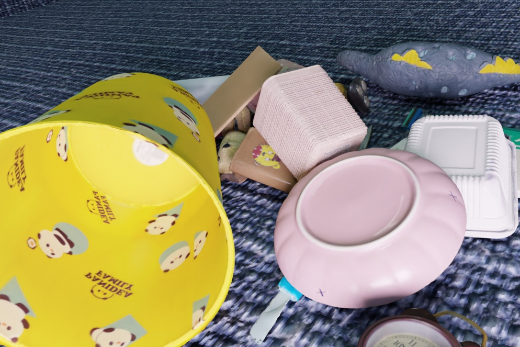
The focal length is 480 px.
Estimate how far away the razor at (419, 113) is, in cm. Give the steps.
Opposite edges: (401, 125), (509, 135)
Actual span across the line of sight ≈ 14.7 cm
Span in the image = √((509 − 401)² + (135 − 125)²) = 108 px
Distance from the camera = focal length × actual span ÷ span in the image = 480 × 14.7 ÷ 108 = 65.3 cm
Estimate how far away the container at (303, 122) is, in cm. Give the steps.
Opposite edges: (272, 75), (334, 156)
Actual span across the line of sight ≈ 12.4 cm
Span in the image = √((334 − 272)² + (156 − 75)²) = 102 px
Distance from the camera = focal length × actual span ÷ span in the image = 480 × 12.4 ÷ 102 = 58.4 cm
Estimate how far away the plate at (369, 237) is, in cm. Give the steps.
Opposite edges: (274, 228), (465, 227)
Actual span across the line of sight ≈ 18.6 cm
Span in the image = √((465 − 274)² + (228 − 227)²) = 191 px
Distance from the camera = focal length × actual span ÷ span in the image = 480 × 18.6 ÷ 191 = 46.7 cm
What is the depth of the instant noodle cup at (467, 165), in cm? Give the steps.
Opposite edges: (428, 115), (512, 234)
Actual span across the line of sight ≈ 16.7 cm
Span in the image = √((512 − 428)² + (234 − 115)²) = 146 px
Distance from the camera = focal length × actual span ÷ span in the image = 480 × 16.7 ÷ 146 = 54.9 cm
